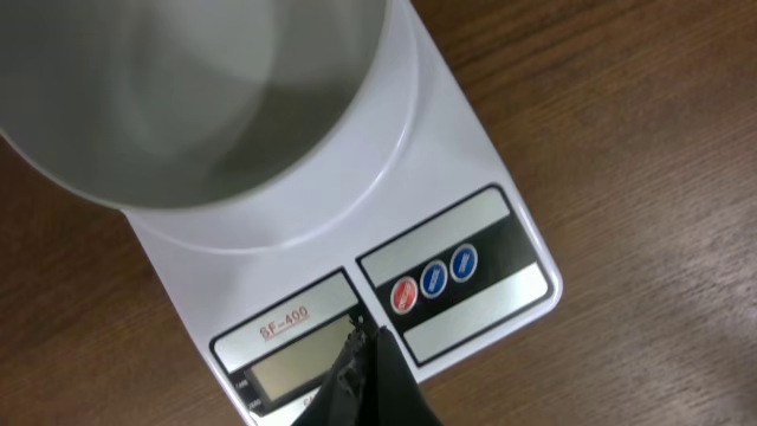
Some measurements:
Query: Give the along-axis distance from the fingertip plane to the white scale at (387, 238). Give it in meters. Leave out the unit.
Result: 0.07
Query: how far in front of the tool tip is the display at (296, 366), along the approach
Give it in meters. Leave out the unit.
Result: 0.05
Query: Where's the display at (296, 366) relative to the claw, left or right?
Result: left
